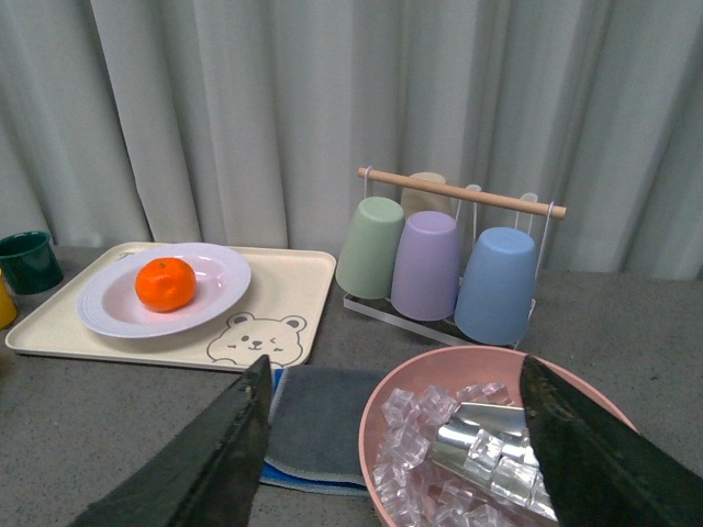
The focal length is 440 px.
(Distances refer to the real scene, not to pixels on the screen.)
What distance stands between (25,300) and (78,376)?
22.7 cm

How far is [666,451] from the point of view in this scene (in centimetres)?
40.9

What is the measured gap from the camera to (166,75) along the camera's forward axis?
596 millimetres

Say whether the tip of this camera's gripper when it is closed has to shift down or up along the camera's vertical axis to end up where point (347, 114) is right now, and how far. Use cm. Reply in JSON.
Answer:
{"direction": "up", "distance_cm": 23.2}

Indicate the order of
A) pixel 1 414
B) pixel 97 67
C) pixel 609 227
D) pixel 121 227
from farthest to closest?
pixel 121 227 → pixel 609 227 → pixel 97 67 → pixel 1 414

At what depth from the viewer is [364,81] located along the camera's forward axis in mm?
568

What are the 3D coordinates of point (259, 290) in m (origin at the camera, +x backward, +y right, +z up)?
(-0.642, -0.135, -0.031)

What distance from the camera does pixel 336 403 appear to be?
43.9cm

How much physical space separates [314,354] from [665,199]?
567 mm

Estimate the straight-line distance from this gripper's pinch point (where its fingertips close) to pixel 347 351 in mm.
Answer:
439

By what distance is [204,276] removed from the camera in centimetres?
66.7

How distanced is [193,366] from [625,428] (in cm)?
49.1

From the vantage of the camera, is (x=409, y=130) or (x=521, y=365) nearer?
(x=521, y=365)

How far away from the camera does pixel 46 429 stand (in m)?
0.432

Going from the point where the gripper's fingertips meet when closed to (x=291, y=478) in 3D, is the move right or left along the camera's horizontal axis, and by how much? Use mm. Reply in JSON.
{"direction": "left", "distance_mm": 60}

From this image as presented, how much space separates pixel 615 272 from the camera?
0.688 meters

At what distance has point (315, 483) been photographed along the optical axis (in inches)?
14.58

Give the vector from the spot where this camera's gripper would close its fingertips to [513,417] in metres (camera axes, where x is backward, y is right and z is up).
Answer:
(-0.221, 0.111, -0.087)

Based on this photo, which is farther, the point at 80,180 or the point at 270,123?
the point at 80,180

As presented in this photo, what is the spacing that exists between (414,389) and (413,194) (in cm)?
28.7

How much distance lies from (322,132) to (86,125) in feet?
1.126

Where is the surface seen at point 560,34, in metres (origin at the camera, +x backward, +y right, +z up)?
(-0.532, 0.256, 0.288)

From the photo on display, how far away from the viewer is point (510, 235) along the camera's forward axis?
43.5cm

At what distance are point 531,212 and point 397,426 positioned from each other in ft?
0.908

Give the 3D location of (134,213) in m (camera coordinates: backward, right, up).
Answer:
(-0.712, -0.356, 0.091)

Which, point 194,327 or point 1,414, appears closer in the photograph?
point 1,414

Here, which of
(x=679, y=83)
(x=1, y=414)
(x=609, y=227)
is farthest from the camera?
(x=609, y=227)
